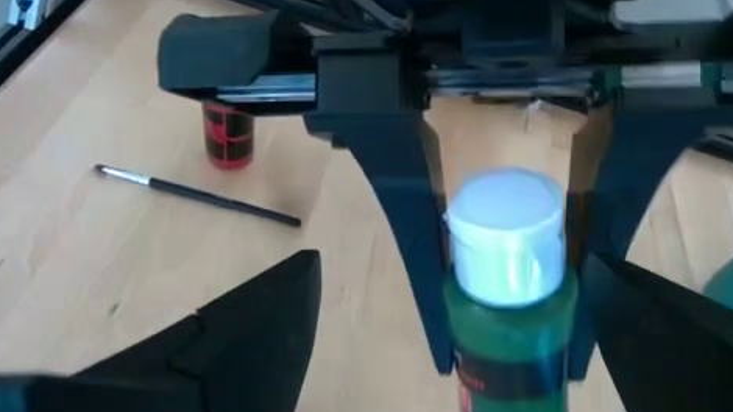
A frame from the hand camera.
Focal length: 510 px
Which is more close to camera, the green bottle located at column 509, row 323 or the surface at column 116, row 0? The green bottle located at column 509, row 323.
Of the surface at column 340, row 91 and the surface at column 240, row 222, which lies nearer to the camera? The surface at column 340, row 91.
the depth at the surface at column 437, row 266? 0.134 m.
